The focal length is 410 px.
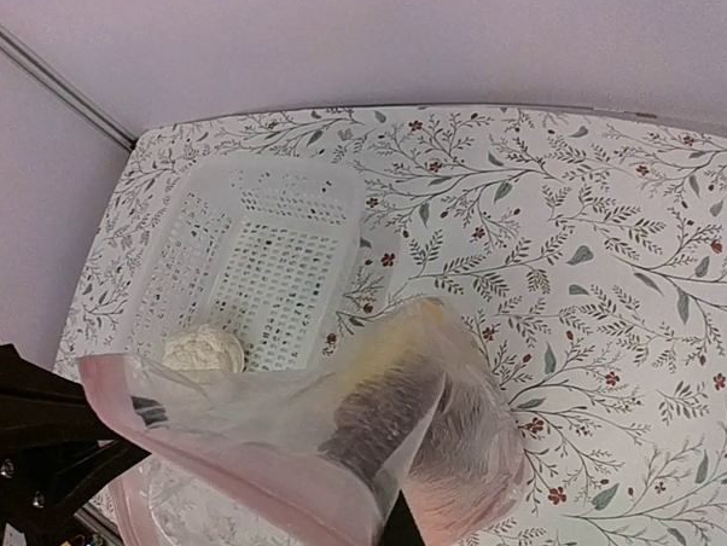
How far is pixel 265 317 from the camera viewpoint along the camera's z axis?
0.499 metres

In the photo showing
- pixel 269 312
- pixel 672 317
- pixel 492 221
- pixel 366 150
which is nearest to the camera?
pixel 672 317

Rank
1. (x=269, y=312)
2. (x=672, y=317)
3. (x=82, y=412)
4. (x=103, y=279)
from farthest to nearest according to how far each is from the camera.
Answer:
(x=103, y=279) → (x=269, y=312) → (x=672, y=317) → (x=82, y=412)

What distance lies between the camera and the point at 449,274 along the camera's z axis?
1.449 feet

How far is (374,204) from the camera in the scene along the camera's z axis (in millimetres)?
503

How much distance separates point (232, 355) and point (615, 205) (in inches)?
18.45

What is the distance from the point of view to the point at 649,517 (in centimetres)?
28.4

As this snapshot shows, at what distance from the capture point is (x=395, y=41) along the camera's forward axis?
451 millimetres

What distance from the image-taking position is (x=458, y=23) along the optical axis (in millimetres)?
402

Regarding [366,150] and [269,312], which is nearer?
[269,312]

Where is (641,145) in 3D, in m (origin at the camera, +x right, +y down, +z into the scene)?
(0.342, -0.157, 0.410)

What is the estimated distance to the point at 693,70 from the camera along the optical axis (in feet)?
1.109

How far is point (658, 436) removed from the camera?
310 millimetres

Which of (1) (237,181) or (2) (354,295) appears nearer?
(2) (354,295)

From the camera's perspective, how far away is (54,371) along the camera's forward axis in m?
0.622

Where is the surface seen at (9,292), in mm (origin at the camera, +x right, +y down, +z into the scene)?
(-662, 37, 571)

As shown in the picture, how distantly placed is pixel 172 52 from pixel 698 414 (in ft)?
2.699

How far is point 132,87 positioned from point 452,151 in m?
0.578

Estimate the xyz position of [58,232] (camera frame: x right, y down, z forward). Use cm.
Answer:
(-60.8, -8.1, 66.3)

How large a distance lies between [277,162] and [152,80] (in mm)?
311

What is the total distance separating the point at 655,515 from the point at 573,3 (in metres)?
0.525

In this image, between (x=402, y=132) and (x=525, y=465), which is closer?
(x=525, y=465)

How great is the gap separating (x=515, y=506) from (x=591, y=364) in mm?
159
